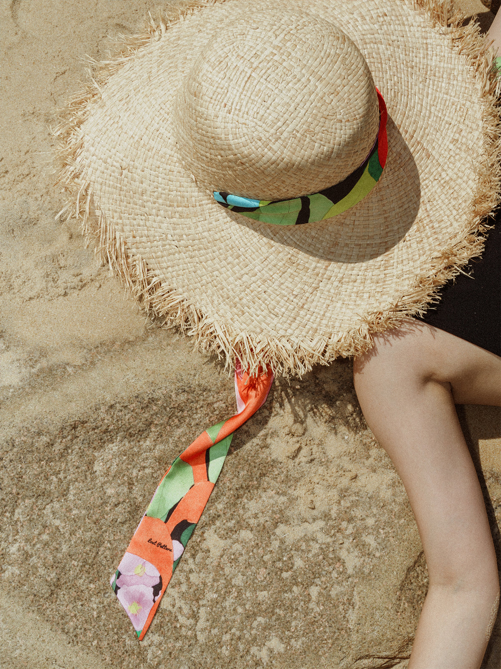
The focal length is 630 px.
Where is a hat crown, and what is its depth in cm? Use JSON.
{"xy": [275, 108], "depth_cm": 54.2}
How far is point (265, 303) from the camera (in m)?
0.672
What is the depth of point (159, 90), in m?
0.658
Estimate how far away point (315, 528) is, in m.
0.758
